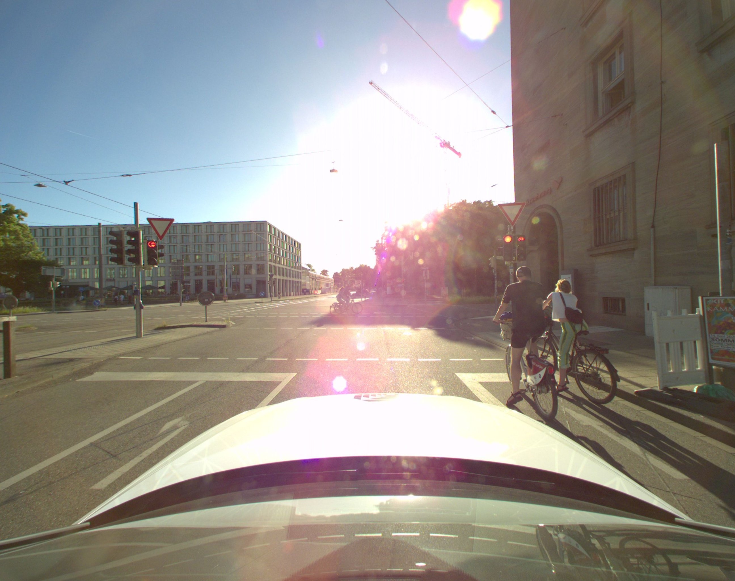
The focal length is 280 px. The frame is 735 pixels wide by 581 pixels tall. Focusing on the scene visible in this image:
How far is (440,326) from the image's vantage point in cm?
1173

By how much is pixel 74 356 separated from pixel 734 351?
12108mm

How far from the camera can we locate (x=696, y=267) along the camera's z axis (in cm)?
638

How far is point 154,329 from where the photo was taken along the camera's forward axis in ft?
38.1

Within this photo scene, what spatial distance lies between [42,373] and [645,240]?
46.0ft

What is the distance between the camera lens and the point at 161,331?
1031 centimetres

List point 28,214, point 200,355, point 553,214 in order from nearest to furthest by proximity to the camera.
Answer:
point 200,355
point 553,214
point 28,214

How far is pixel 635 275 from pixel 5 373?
1483 cm

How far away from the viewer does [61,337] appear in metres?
10.3

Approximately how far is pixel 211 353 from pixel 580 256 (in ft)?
40.4

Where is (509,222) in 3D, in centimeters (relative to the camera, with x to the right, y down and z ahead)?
(429, -206, 862)

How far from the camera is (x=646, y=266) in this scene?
7.57 metres

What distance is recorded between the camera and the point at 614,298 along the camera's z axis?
8.66 m

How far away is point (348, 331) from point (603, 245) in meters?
9.04

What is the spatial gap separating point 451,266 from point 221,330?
3806 cm

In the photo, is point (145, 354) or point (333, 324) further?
point (333, 324)

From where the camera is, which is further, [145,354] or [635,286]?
[635,286]

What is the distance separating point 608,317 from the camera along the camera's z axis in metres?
8.80

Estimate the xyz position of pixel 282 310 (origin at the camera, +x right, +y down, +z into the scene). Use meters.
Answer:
(-6.93, 1.66, 21.26)

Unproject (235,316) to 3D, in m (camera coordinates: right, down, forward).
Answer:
(-8.43, 1.68, 16.88)

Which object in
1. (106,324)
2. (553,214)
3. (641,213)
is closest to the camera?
(641,213)

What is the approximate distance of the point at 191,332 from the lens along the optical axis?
1002 cm

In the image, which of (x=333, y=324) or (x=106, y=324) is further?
(x=106, y=324)
